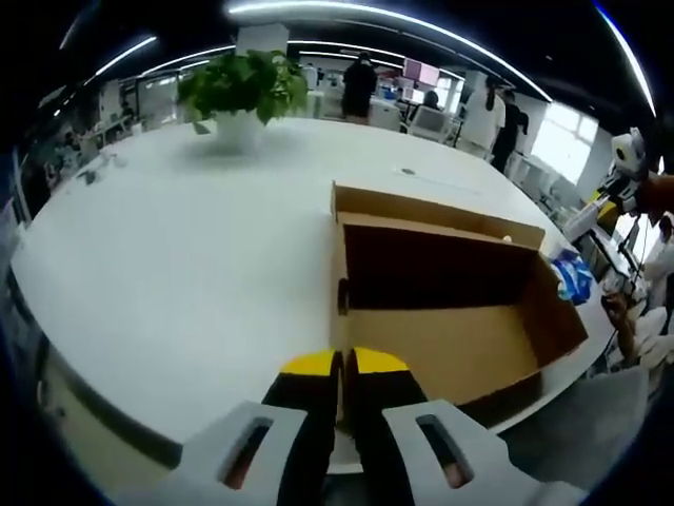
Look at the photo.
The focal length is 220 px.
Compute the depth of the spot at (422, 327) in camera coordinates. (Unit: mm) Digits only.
214
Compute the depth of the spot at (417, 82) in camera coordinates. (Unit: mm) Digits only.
2566
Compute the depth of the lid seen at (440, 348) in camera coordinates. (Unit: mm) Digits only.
196
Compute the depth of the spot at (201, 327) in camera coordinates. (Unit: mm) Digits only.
185
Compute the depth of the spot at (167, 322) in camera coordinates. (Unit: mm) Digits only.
176
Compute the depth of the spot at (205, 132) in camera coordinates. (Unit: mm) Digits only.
504
